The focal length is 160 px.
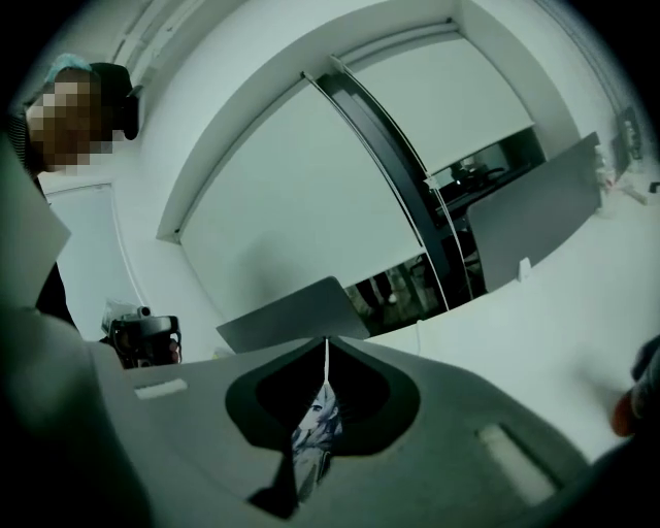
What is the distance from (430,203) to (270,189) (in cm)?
62.5

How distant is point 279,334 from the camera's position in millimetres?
556

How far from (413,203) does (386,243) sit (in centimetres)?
17.4

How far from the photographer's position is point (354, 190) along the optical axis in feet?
1.640

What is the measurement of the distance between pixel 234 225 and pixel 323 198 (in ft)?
1.525

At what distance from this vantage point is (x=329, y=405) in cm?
30.2

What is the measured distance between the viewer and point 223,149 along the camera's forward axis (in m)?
0.571

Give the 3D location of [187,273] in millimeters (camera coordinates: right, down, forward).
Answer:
(-1004, 86, 878)

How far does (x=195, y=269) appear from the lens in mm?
901

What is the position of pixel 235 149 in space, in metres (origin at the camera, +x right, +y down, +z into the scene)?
(-0.431, -0.524, 0.564)

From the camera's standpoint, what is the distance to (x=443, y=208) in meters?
0.457

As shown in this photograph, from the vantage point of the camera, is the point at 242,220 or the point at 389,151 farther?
the point at 242,220

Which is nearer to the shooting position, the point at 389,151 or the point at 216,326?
the point at 389,151

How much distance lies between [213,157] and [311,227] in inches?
25.01

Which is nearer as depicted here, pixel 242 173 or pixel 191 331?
pixel 242 173

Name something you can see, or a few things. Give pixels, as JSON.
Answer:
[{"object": "mat", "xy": [311, 438]}]

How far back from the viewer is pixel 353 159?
46.8cm

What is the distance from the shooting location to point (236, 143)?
0.555 metres
